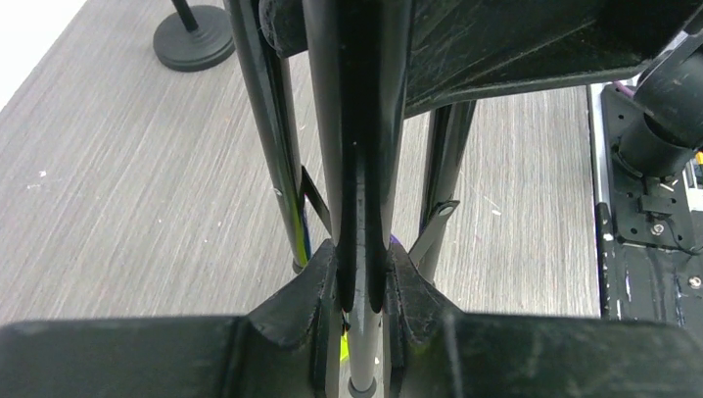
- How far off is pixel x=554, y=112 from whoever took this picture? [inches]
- Around 18.7 in.
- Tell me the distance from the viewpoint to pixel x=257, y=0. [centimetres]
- About 8.3 cm.
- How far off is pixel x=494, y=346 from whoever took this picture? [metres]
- 0.032 m from the camera.
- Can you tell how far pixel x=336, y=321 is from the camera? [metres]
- 0.104 m.
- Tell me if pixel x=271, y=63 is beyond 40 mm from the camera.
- yes
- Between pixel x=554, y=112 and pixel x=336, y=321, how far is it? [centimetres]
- I get 45.8 cm.
